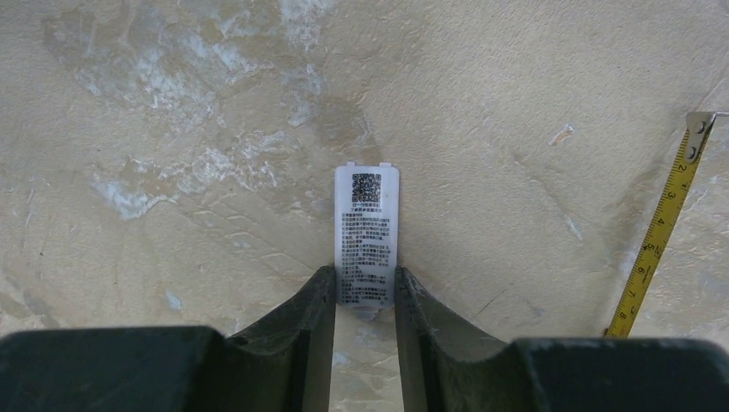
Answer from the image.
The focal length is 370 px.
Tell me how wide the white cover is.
2.4 cm.
